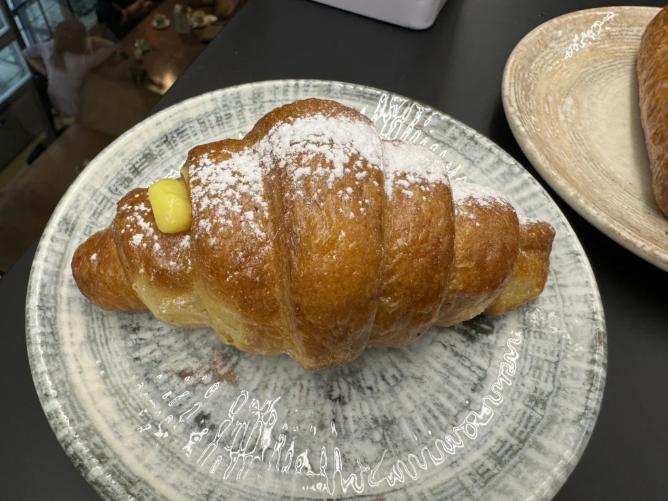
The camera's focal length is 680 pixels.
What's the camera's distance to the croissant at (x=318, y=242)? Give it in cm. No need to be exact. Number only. 22
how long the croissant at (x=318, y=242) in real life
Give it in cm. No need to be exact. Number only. 16
